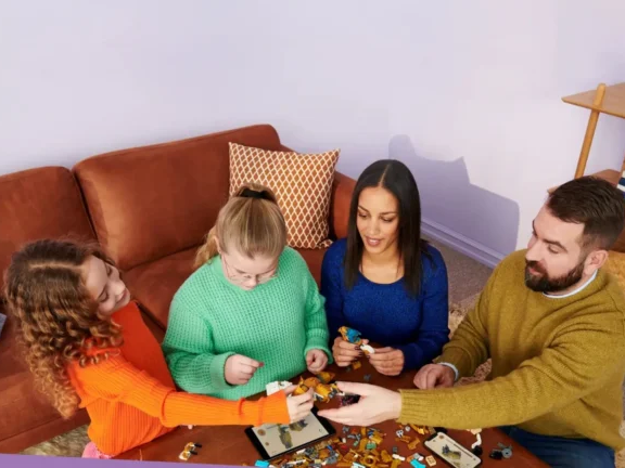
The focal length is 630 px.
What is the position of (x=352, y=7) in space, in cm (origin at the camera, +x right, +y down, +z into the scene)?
(23, -130, 356)

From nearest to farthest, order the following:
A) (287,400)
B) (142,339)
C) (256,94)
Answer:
1. (287,400)
2. (142,339)
3. (256,94)

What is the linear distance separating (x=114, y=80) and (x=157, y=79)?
0.21 m

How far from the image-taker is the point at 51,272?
148 centimetres

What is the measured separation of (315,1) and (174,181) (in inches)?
52.9

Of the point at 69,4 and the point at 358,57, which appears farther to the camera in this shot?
the point at 358,57

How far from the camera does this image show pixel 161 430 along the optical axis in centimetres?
163

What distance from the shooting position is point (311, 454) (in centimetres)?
150

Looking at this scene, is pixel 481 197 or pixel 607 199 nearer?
pixel 607 199

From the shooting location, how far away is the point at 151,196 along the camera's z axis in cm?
277

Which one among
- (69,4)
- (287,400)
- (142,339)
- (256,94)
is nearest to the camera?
(287,400)

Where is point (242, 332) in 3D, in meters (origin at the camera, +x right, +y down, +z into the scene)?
(-0.20, 0.28, 1.76)

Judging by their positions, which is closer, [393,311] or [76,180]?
[393,311]

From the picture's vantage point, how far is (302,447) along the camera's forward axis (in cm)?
152

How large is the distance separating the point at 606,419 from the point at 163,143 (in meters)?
2.18

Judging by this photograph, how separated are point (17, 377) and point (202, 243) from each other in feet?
3.35

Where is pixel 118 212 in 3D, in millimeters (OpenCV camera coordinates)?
(-832, -91, 2717)

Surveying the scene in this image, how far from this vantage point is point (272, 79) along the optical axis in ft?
11.2

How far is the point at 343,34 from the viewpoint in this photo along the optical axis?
3.59m

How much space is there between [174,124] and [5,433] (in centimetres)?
164

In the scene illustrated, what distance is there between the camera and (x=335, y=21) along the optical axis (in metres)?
3.53

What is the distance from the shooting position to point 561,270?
1.60 meters

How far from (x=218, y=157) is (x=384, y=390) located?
5.82 ft
